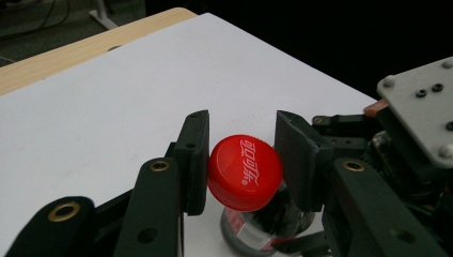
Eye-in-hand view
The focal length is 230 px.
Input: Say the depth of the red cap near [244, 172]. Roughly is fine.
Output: The camera is separated from the red cap near [244, 172] by 9cm.
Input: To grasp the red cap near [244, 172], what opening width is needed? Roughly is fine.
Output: The width across the red cap near [244, 172] works out to 3cm.
